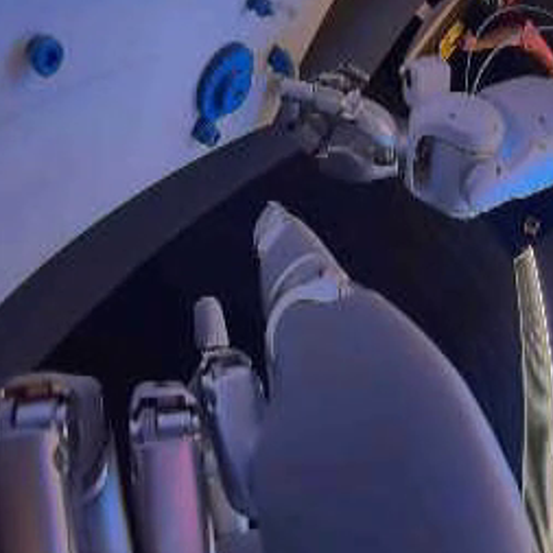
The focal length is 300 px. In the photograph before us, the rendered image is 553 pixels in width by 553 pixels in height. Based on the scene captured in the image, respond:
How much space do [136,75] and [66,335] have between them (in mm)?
231

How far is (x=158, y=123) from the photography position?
22.1cm

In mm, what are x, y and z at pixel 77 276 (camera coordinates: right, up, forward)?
(-192, 8, 251)

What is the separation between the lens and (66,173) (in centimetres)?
16.5

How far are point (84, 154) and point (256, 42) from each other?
17.3 cm

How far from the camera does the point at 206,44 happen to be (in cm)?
20.3

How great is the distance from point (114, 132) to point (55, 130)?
5.0 cm

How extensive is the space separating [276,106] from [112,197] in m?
0.251

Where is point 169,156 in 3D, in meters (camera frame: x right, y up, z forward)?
(-0.100, 0.094, 0.267)

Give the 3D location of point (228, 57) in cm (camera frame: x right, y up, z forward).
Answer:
(-4.0, 14.6, 22.4)

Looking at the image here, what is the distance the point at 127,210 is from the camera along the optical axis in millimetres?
269

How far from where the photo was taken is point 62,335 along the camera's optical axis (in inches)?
10.68

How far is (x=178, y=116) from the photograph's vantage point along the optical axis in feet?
0.782

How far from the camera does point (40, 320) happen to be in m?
0.224

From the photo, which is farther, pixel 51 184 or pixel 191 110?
pixel 191 110

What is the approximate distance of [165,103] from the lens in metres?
0.212

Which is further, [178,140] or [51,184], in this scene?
[178,140]

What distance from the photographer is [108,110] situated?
16.6 centimetres

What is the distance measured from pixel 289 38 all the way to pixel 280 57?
1.06 inches

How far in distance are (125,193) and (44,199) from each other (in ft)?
0.283
